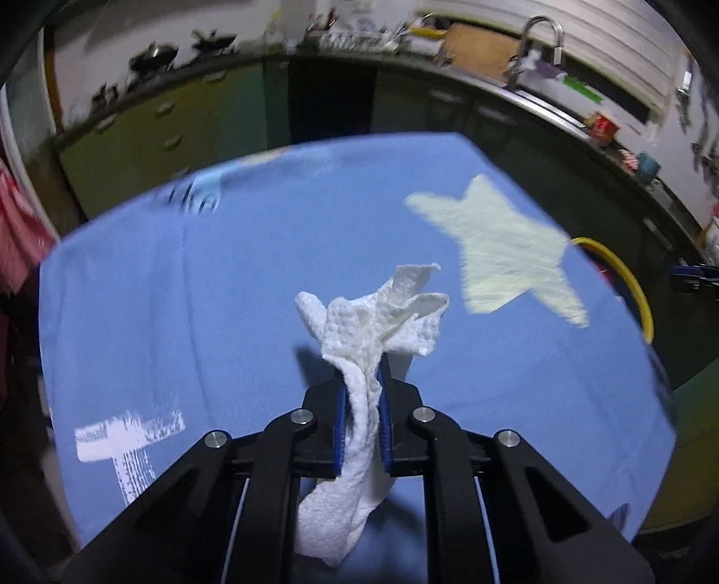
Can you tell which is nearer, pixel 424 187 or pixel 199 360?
pixel 199 360

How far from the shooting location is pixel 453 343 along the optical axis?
188 mm

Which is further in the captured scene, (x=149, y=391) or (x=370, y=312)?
(x=149, y=391)

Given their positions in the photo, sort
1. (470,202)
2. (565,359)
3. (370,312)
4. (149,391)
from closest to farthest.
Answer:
(370,312), (149,391), (565,359), (470,202)

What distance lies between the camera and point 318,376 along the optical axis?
0.549 feet

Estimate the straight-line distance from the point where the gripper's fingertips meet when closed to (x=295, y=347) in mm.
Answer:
62

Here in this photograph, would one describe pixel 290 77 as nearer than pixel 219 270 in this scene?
No

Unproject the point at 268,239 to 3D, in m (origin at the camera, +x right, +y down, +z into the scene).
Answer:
(-0.078, -0.051, 0.232)

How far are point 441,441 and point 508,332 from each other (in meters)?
0.17

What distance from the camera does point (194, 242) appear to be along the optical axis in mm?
225

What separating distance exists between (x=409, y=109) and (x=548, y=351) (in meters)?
0.98

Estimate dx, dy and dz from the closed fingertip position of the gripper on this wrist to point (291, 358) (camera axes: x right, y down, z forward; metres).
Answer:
(-0.042, 0.005, 0.042)

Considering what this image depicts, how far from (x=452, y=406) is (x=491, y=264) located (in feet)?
0.47

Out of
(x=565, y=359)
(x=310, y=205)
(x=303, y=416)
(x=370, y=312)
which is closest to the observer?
(x=303, y=416)

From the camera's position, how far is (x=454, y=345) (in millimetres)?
186

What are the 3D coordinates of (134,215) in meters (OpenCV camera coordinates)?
(-0.248, -0.090, 0.224)

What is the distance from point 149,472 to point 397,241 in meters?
0.27

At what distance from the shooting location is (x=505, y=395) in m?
0.17

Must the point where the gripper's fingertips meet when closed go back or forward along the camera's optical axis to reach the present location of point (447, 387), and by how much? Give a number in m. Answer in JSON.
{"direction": "forward", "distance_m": 0.037}

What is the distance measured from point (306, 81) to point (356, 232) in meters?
1.31

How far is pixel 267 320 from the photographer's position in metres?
0.19

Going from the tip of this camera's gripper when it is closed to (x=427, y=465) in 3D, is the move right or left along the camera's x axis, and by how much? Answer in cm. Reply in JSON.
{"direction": "right", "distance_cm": 1.9}

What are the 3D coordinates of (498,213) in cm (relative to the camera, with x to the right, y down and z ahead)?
(16.8, -9.9, 28.9)

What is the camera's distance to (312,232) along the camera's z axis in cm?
24.0

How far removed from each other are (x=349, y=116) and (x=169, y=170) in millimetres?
1053

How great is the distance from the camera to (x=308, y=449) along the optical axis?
0.07 metres

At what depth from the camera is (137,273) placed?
0.654 ft
